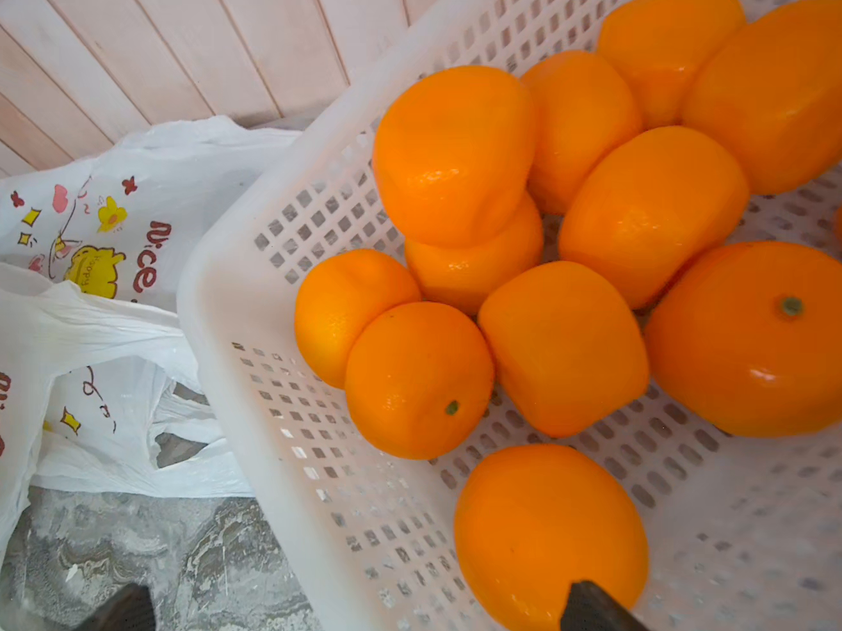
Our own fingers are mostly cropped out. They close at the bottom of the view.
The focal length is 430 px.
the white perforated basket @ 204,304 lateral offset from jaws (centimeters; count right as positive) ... -7.9
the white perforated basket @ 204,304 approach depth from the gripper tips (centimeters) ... 13.8
